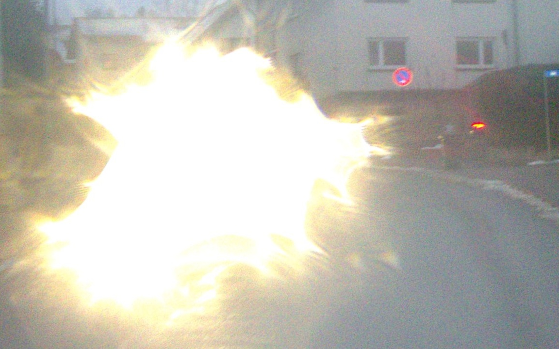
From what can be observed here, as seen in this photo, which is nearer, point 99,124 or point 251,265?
point 251,265

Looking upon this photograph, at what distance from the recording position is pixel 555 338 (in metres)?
11.1

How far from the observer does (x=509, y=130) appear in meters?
45.6

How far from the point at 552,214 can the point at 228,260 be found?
23.9 feet

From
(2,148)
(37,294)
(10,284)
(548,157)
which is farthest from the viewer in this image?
(548,157)

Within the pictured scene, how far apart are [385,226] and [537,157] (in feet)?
36.9

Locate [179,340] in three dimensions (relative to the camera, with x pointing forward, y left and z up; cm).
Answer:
(1146, 69, -113)

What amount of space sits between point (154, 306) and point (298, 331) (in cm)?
249

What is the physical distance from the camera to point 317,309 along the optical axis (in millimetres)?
13359

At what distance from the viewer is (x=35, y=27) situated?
3933 centimetres

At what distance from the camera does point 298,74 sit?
7045cm

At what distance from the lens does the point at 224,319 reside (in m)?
12.8

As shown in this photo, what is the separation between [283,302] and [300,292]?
2.95ft

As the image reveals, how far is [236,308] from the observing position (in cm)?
1310

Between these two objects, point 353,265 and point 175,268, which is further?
point 175,268

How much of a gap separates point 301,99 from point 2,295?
5553 cm

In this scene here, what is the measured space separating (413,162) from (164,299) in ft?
132

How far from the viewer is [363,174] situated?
54185mm

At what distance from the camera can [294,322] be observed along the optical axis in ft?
40.5

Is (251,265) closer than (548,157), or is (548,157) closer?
(251,265)

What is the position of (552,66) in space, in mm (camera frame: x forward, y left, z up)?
(42142, -6918, 2734)

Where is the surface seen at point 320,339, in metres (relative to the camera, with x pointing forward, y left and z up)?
(11.40, -0.28, -1.12)

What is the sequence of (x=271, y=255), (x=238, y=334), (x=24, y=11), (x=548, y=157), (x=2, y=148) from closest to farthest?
1. (x=238, y=334)
2. (x=271, y=255)
3. (x=2, y=148)
4. (x=24, y=11)
5. (x=548, y=157)
